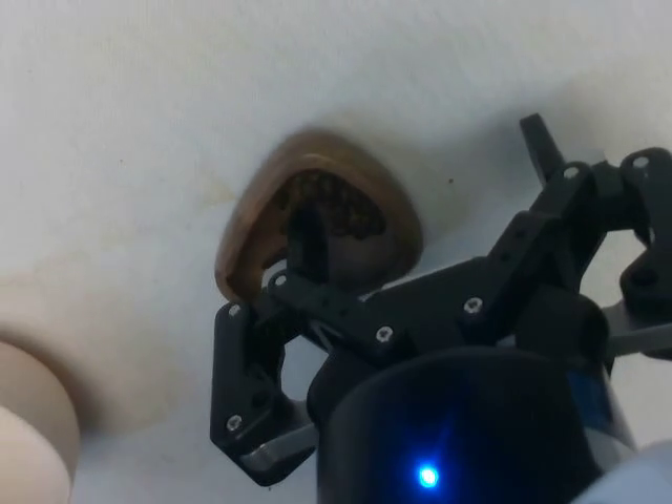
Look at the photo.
The camera sees the surface at (579, 126) at a depth of 249 millimeters.
In this image, the depth of the surface at (222, 43) is roughly 238 millimeters.
From where the picture was taken, the surface at (359, 198) is about 267 millimeters away.
Measured point to point, the surface at (185, 67) and the surface at (209, 179) are 47 millimeters apart.
The distance of the surface at (579, 126) from the surface at (222, 43) is about 139 millimeters.
From where the picture was taken, the surface at (209, 179) is about 272 millimeters away.
The picture puts the surface at (194, 186) at a depth of 274 millimeters.
In the comparison between the surface at (183, 452) and the surface at (185, 67), the closer to the camera is the surface at (185, 67).
